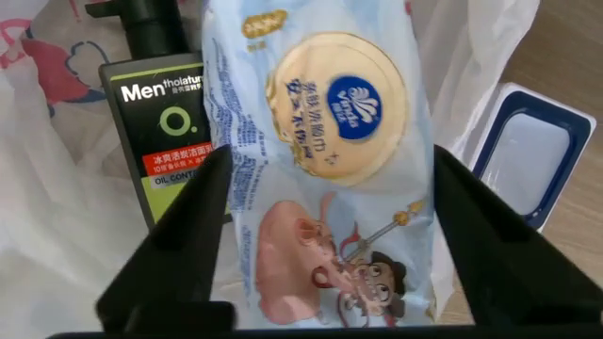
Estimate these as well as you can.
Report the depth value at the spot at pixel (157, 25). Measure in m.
0.15 metres
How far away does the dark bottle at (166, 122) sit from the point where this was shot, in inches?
6 inches
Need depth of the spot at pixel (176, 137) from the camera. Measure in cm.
15 centimetres
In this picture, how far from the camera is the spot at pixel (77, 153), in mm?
170 millimetres
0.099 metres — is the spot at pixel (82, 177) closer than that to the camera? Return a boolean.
False
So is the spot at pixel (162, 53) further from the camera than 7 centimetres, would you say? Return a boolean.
True
